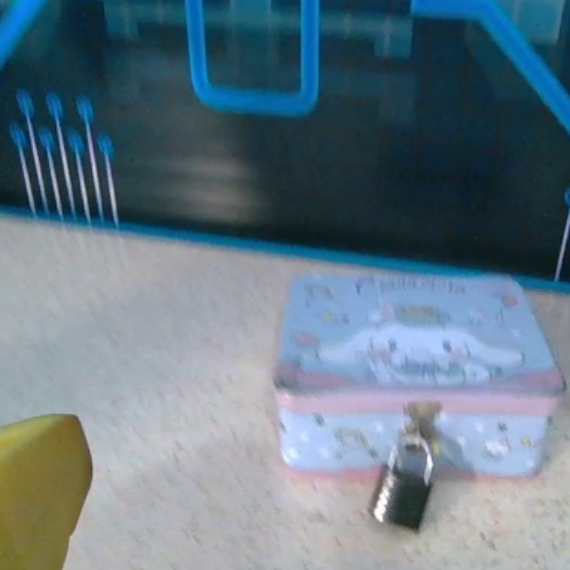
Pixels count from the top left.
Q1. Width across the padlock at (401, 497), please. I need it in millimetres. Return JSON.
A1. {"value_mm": 30}

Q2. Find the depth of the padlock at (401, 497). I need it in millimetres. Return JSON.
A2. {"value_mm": 335}

